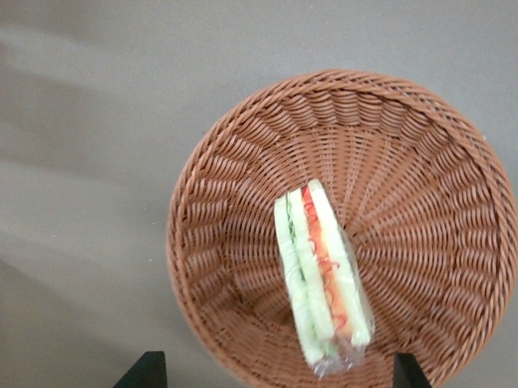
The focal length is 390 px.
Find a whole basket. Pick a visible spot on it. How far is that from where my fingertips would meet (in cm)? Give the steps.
Where the fingertips would meet: pixel (282, 358), depth: about 16.3 cm
Whole basket: pixel (415, 182), depth: about 34.6 cm
Forward = object depth - fingertip depth = 34.6 - 16.3 = 18.3 cm
Right of the fingertips: about 10.6 cm
Down from the fingertips: about -9.9 cm
Distance = sqrt(forward^2 + right^2 + down^2) = sqrt(18.3^2 + 10.6^2 + (-9.9)^2) = 23.4 cm
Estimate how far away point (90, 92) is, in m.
0.367
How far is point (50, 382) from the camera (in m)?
0.428
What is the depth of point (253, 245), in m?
0.370
